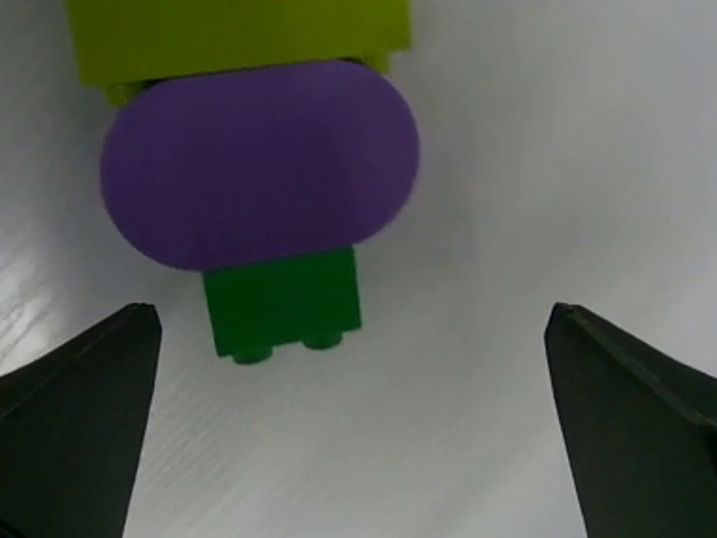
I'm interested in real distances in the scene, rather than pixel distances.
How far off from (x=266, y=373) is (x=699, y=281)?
128 millimetres

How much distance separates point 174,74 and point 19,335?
7.7 centimetres

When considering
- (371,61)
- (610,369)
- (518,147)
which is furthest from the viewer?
(518,147)

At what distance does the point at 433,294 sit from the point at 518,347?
31 mm

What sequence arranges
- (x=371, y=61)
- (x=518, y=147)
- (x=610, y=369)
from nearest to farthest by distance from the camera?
(x=610, y=369), (x=371, y=61), (x=518, y=147)

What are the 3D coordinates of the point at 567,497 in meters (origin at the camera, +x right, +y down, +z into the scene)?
(0.063, 0.069, 0.228)

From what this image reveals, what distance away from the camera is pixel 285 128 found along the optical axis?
14.1 centimetres

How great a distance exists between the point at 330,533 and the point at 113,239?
0.333 feet

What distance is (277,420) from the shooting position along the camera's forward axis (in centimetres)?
19.5

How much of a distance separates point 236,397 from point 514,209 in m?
0.087

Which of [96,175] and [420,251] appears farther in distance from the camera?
[420,251]

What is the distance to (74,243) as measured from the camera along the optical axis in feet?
0.552

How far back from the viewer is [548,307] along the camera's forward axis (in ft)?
0.674

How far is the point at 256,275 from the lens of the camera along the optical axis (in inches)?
5.95

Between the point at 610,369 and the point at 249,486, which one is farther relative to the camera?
the point at 249,486

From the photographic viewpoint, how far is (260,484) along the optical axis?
0.655 feet

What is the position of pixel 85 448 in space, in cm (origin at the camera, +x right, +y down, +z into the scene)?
(-4.2, 2.8, 11.6)

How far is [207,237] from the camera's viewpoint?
144 mm

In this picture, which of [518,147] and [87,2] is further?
[518,147]

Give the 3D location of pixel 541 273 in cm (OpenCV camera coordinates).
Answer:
(5.0, 0.1, 20.2)

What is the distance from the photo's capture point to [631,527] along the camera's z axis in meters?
0.110

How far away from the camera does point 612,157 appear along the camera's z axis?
196mm

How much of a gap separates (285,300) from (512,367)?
0.082 metres
